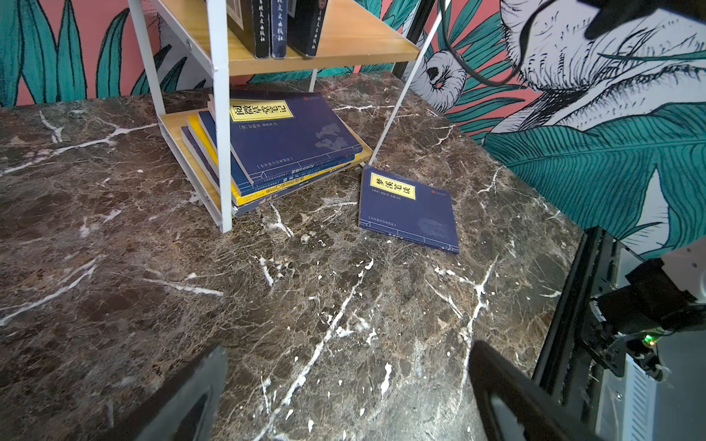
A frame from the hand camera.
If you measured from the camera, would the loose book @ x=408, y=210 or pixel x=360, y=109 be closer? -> loose book @ x=408, y=210
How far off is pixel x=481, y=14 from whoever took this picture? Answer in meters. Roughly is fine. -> 0.67
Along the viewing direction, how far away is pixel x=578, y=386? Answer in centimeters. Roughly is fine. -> 35
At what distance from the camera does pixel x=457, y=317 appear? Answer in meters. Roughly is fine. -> 0.36
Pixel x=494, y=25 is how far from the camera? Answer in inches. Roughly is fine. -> 26
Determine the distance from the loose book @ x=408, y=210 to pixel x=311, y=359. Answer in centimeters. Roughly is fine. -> 28
